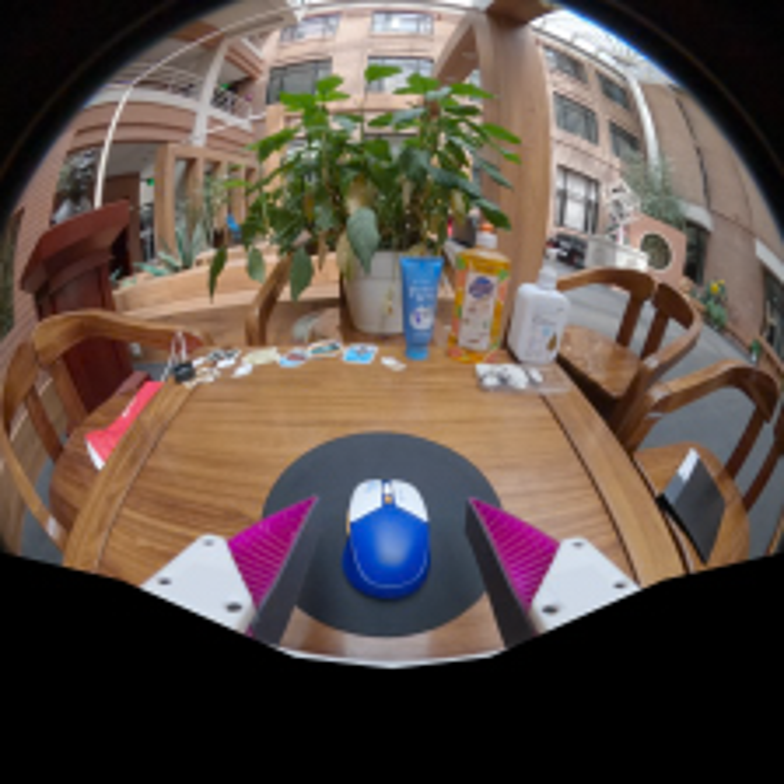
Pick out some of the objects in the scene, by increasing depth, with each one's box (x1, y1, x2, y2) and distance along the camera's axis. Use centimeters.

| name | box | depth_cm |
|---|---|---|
| blue computer mouse | [343, 480, 430, 598] | 18.5 |
| black round mouse pad | [262, 434, 500, 637] | 28.3 |
| orange soap bottle | [448, 224, 511, 364] | 39.9 |
| blue squeeze tube | [399, 256, 444, 360] | 41.6 |
| clear plastic packet | [476, 364, 570, 396] | 42.7 |
| white pump bottle | [508, 262, 570, 364] | 43.2 |
| small sticker | [276, 350, 308, 368] | 47.5 |
| small sticker | [242, 346, 280, 364] | 48.7 |
| small sticker | [343, 343, 378, 364] | 49.2 |
| small sticker | [308, 340, 343, 357] | 51.0 |
| wooden chair | [556, 270, 700, 430] | 78.1 |

